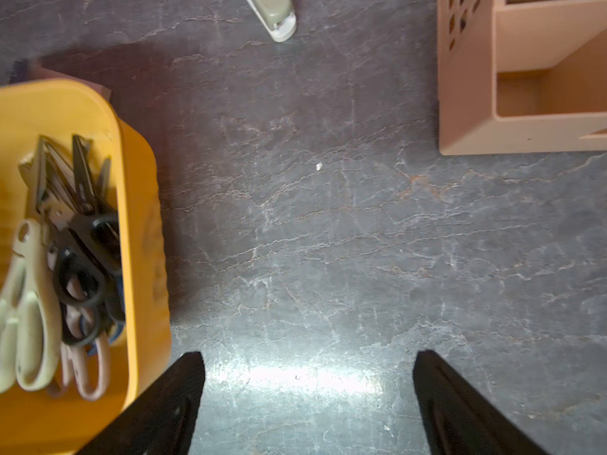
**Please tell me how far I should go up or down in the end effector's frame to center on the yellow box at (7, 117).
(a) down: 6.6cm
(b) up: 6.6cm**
(b) up: 6.6cm

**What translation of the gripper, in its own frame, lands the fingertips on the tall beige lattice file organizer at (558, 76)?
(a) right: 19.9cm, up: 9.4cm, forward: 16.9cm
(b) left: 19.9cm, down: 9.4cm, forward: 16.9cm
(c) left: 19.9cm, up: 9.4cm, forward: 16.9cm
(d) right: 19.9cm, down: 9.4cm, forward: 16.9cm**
(a) right: 19.9cm, up: 9.4cm, forward: 16.9cm

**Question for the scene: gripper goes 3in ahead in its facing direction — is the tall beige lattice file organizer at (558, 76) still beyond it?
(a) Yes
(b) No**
(a) Yes

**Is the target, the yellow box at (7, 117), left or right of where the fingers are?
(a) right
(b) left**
(b) left

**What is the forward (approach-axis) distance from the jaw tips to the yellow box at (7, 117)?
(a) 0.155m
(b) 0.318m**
(a) 0.155m

